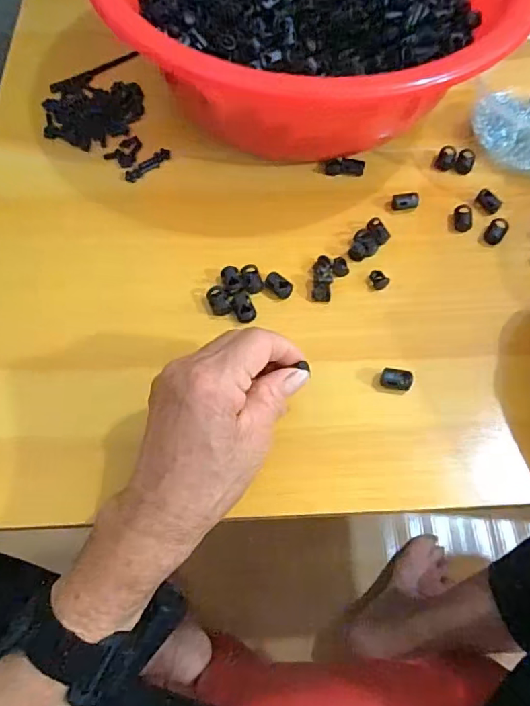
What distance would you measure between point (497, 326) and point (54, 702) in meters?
0.345

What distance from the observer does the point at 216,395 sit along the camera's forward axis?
243 millimetres

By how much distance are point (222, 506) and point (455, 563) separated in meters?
0.710

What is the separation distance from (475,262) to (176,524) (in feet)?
0.957

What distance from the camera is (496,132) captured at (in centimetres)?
41.7

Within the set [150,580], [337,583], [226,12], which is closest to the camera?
[150,580]

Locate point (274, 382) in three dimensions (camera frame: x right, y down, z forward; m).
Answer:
(0.006, 0.017, 0.283)

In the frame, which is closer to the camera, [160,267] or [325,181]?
[160,267]

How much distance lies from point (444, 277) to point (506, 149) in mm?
136

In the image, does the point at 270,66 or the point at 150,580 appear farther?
the point at 270,66

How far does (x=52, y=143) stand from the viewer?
42.3 cm

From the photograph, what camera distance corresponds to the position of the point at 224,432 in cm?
24.2

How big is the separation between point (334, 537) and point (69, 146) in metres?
0.616

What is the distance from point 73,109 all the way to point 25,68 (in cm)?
6.6

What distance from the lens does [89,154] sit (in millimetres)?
416

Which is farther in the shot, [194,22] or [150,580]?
[194,22]

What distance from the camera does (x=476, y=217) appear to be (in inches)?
15.47

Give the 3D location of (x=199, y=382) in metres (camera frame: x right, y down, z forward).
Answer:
(-0.032, 0.015, 0.242)

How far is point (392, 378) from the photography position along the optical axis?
328mm

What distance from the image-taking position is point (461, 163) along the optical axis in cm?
41.5

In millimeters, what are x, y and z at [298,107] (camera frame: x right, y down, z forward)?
(24, -176, 358)

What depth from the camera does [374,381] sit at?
0.333m

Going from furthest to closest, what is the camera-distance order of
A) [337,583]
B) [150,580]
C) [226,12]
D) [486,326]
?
1. [337,583]
2. [226,12]
3. [486,326]
4. [150,580]
